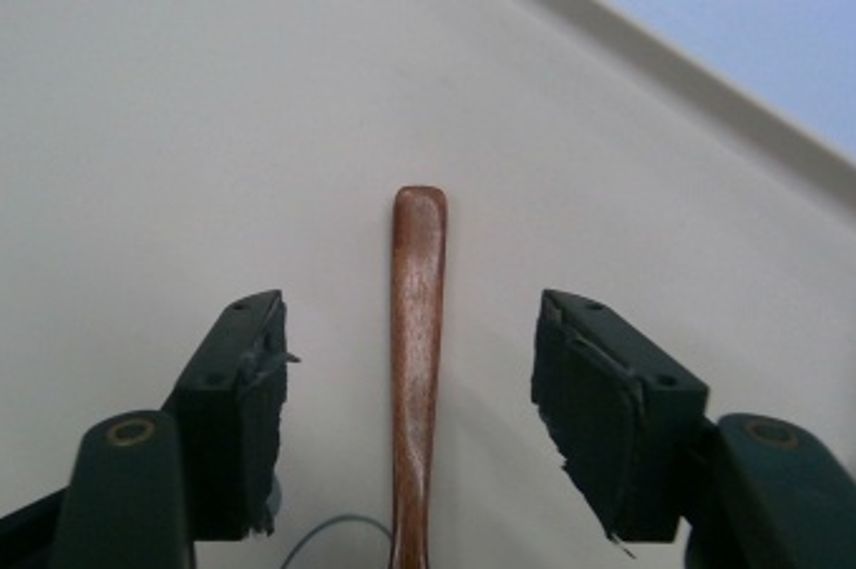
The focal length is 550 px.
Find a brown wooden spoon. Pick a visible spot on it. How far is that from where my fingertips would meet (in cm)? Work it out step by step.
Where the fingertips would meet: pixel (407, 333), depth ≈ 11.2 cm
Brown wooden spoon: pixel (416, 351), depth ≈ 15.8 cm
Forward = object depth - fingertip depth = 15.8 - 11.2 = 4.6 cm
Right of the fingertips ≈ 0.6 cm
Down from the fingertips ≈ 0.8 cm
Distance = √(forward² + right² + down²) = √(4.6² + 0.6² + 0.8²) = 4.7 cm
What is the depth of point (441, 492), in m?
0.147
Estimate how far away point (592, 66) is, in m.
0.179
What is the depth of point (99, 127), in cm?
19.8
